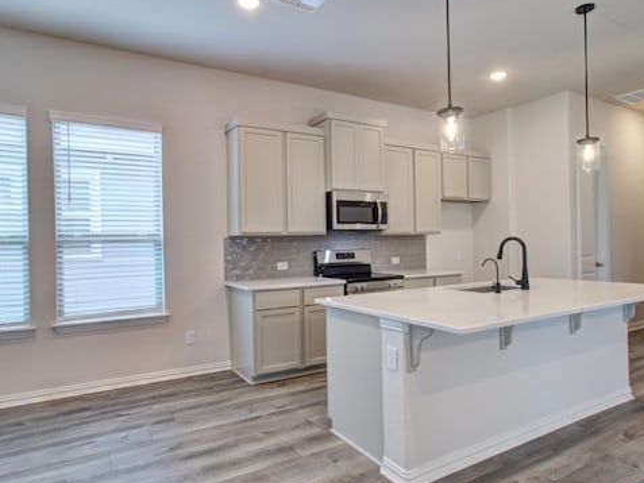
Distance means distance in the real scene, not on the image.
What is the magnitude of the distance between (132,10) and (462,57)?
2.78 metres

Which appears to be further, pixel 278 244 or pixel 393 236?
pixel 393 236

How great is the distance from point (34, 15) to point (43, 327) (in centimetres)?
230

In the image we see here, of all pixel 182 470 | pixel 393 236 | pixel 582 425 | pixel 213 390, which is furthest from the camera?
pixel 393 236

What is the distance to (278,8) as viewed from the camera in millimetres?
3045

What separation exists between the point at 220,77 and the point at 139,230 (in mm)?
1640

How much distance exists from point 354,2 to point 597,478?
3.16 meters

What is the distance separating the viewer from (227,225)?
13.4 ft

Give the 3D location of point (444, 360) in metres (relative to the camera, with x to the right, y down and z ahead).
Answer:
(0.63, 0.61, 2.25)

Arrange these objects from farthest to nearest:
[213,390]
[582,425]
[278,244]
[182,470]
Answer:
[278,244]
[213,390]
[582,425]
[182,470]

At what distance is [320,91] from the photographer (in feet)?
15.4

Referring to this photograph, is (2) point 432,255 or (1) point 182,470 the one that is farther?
(2) point 432,255

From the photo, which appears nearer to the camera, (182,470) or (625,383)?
(182,470)

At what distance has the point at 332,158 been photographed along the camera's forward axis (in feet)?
14.0

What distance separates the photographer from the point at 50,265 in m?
3.30

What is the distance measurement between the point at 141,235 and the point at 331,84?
2.46 m

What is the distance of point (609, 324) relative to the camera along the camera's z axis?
3227 millimetres

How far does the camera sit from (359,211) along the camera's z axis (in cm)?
448

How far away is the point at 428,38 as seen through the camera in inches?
142

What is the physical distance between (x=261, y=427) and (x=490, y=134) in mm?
4682

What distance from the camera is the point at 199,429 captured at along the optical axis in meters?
2.76

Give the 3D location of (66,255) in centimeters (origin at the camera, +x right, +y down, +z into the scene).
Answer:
(-205, 11, 338)

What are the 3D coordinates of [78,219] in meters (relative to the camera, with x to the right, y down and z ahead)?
(-1.97, -0.18, 3.42)
